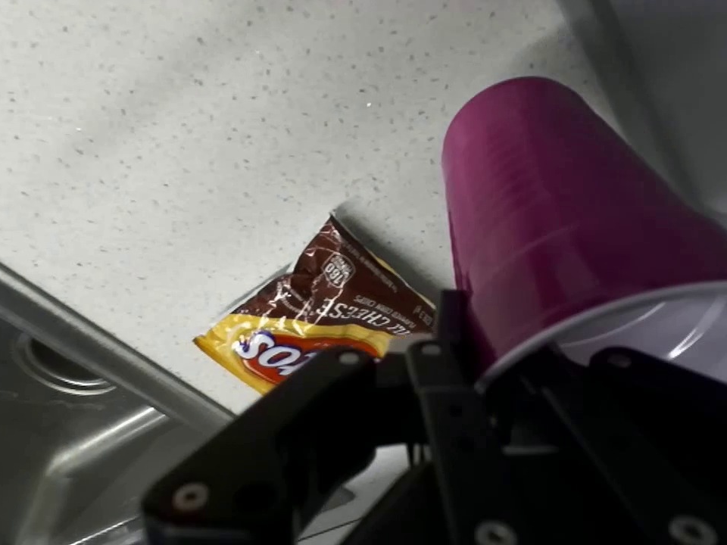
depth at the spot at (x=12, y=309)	363 millimetres.
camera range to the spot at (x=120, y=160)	302 millimetres.
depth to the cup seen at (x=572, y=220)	130 millimetres.
